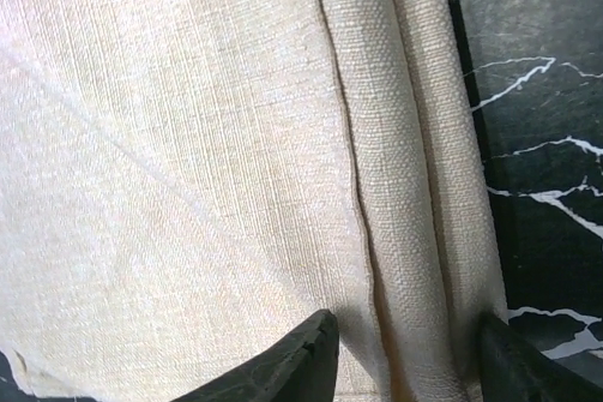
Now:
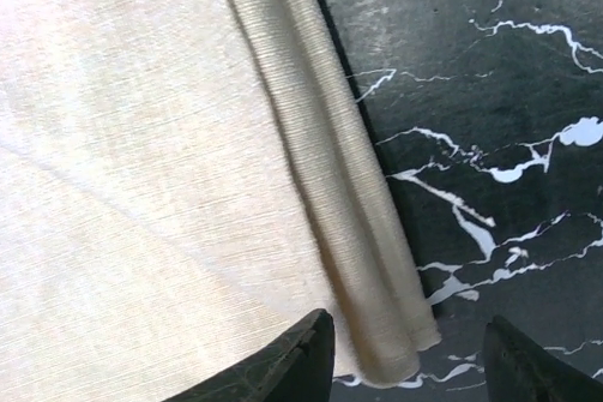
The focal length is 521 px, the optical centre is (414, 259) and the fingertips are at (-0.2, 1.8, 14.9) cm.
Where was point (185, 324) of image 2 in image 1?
[246, 325]
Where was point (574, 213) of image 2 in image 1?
out of view
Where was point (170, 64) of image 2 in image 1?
[246, 45]
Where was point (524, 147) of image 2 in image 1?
out of view
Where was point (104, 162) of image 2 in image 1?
[169, 149]
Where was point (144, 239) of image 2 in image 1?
[213, 230]
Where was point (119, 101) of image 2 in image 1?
[187, 82]
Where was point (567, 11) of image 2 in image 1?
out of view
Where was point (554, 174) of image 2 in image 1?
out of view
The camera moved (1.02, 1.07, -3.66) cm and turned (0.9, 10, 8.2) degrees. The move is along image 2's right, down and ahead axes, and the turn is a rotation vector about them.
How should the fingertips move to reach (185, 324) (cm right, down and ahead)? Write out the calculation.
Same point in image 1: (246, 325)
Lens distortion: small
Corrected for the turn = (246, 325) rotated by (-0.9, -10, -8.2) degrees = (151, 371)
Parallax in y = 371 − 324 = 47 px
Pixels from centre = 371 − 259 = 112 px
Depth = (focal length × move down − pixels from centre × move ahead) / parallax = (521 × 1.07 − 112 × (-3.66)) / 47 = (557.47 − (-409.92)) / 47 = 967.39 / 47 = 20.6 cm
Right of the camera = (x − centre x) × depth / focal length = (185 − 414) × 20.6 / 521 = -9.1 cm
Down from the camera = (y − centre y) × depth / focal length = (324 − 259) × 20.6 / 521 = 2.6 cm
From the fingertips = (right, down, depth) − fingertips = (-9.1, 2.6, 20.6) − (-0.2, 1.8, 14.9) = (-8.9, 0.8, 5.7) cm
Between the fingers? no
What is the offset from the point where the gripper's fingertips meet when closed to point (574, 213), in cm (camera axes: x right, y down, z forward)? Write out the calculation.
Same point in image 1: out of view, so can't triangulate
Estimated depth ≈ 16.9 cm
Right of the camera = (x − centre x) × depth / focal length = (574 − 414) × 16.9 / 521 = 5.2 cm
Down from the camera = (y − centre y) × depth / focal length = (213 − 259) × 16.9 / 521 = -1.5 cm
From the fingertips = (right, down, depth) − fingertips = (5.2, -1.5, 16.9) − (-0.2, 1.8, 14.9) = (5.4, -3.3, 2.0) cm
Between the fingers? no
